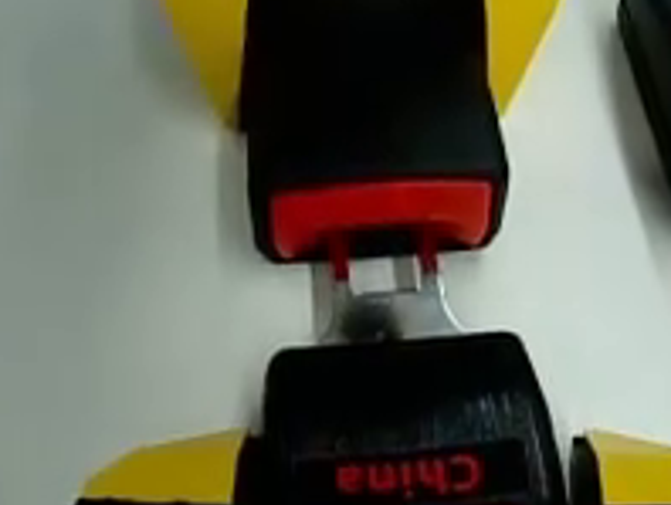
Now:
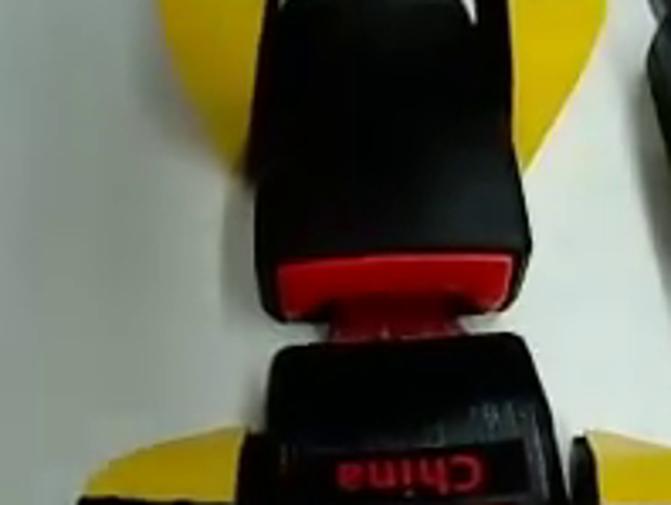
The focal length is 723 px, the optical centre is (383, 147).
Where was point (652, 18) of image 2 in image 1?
out of view
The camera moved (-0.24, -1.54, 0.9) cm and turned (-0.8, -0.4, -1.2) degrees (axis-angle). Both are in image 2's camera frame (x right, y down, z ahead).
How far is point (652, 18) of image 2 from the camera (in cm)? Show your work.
Same point in image 1: out of view, so can't triangulate
Depth ≈ 19.3 cm
